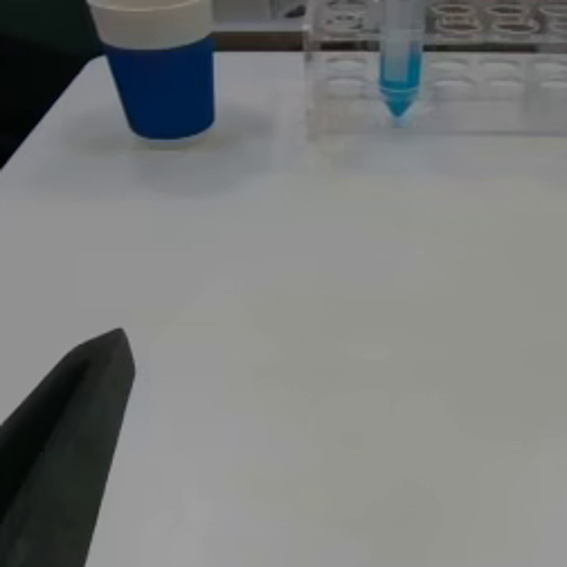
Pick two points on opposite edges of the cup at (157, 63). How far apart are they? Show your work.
True size ~ 6.3 cm
Opposite edges: (109, 63), (210, 63)
Size in pixels = 210 - 109 = 101 px
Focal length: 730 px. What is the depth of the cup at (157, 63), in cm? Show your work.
Distance = focal length * true size / size in pixels = 730 * 6.3 / 101 = 45.5 cm
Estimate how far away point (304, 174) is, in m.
0.47
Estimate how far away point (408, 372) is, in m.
0.33
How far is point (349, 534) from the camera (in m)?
0.27
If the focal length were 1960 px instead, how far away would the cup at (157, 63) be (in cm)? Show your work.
Distance = focal length * true size / size in pixels = 1960 * 6.3 / 101 = 122.3 cm
